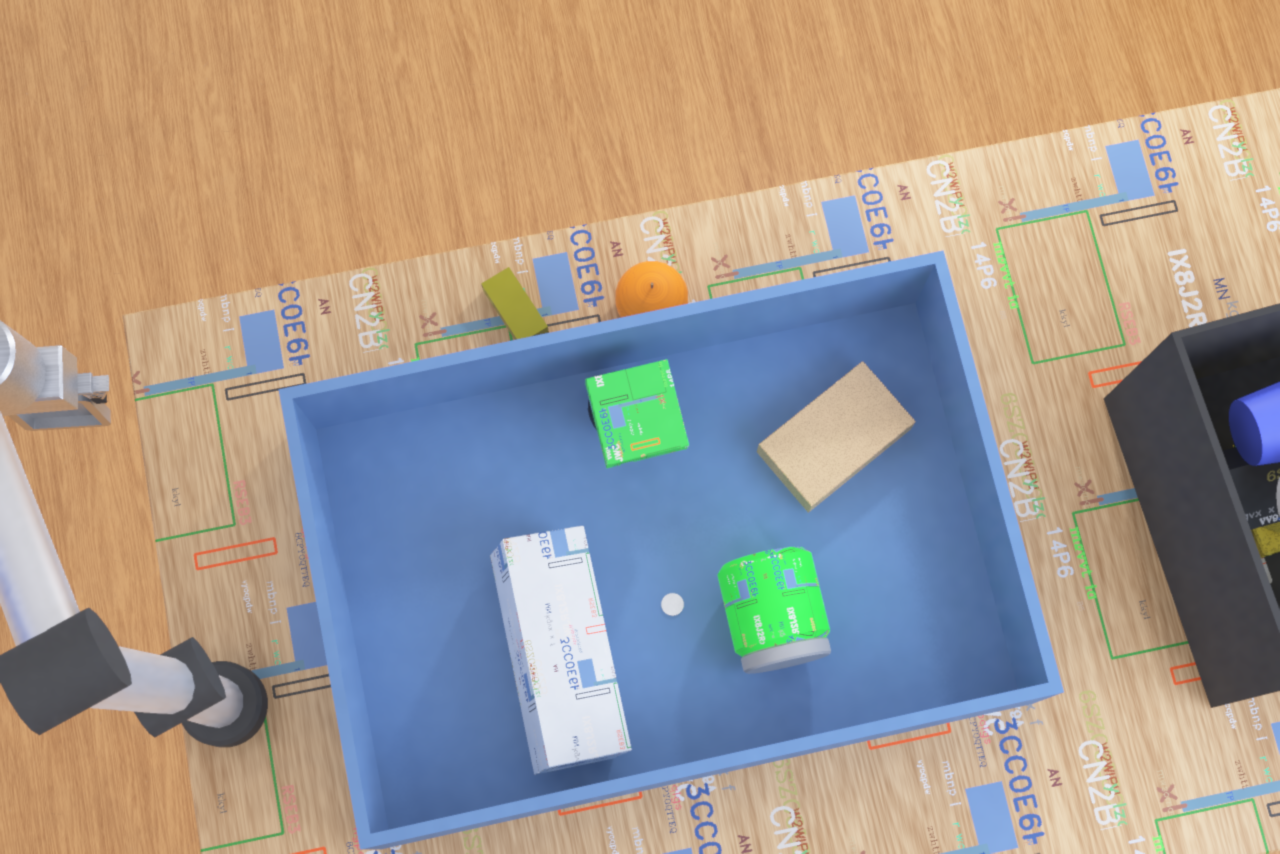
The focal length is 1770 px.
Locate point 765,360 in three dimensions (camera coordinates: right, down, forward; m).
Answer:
(0.119, -0.063, 1.678)

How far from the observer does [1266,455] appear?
4.793 ft

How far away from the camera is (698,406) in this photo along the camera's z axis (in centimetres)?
166.7

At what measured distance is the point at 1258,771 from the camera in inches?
62.70

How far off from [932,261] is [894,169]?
0.181 metres

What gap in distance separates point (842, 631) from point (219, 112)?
140.8cm

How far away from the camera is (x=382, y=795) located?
158.4 centimetres

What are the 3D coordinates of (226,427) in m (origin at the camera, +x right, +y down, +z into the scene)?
(-0.388, 0.000, 1.665)

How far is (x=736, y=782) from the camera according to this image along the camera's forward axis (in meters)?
1.590

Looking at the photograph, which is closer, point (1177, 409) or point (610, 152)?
point (1177, 409)

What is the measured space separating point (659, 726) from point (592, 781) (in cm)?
7.7

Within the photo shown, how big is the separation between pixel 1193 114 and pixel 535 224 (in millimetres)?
1061

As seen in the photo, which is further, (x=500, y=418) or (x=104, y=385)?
(x=500, y=418)

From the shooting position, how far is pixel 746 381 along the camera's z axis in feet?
5.489

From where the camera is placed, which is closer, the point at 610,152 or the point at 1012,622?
the point at 1012,622

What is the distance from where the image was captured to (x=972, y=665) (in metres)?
1.611

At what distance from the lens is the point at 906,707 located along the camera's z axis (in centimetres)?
160.2
